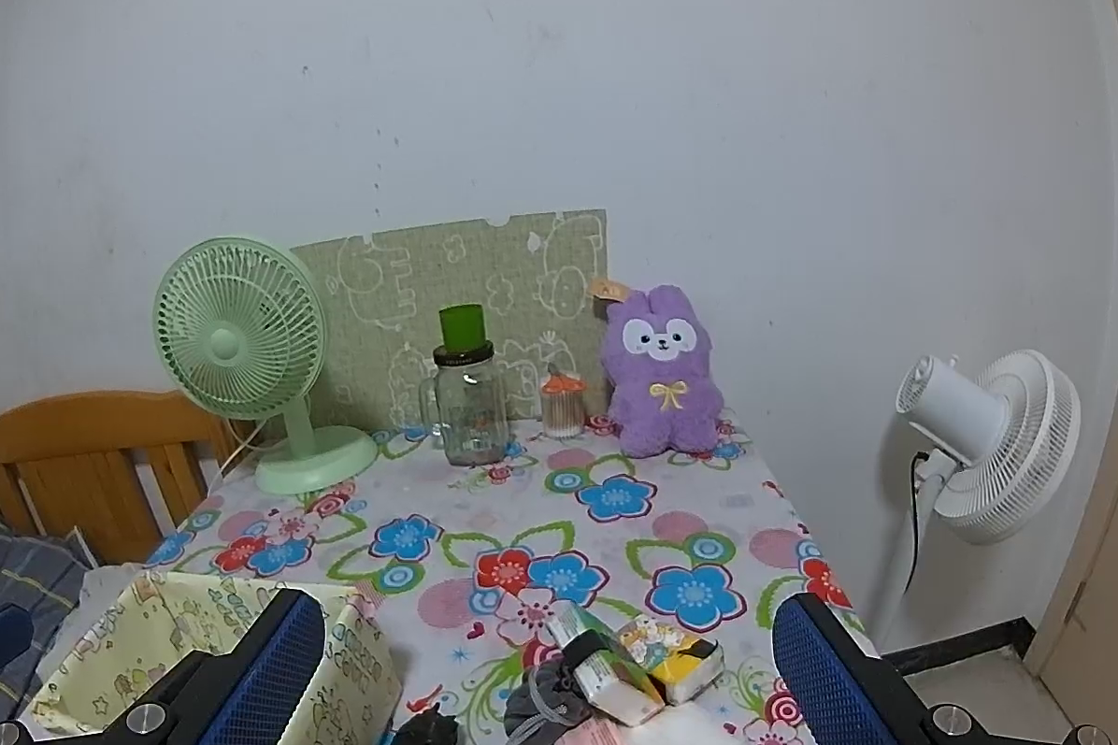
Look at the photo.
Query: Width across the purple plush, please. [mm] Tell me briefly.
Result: It's about 122 millimeters across.
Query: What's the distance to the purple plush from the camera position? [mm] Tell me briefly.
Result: Looks like 660 millimeters.
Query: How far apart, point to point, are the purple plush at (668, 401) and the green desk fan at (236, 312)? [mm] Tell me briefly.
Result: Around 494 millimeters.
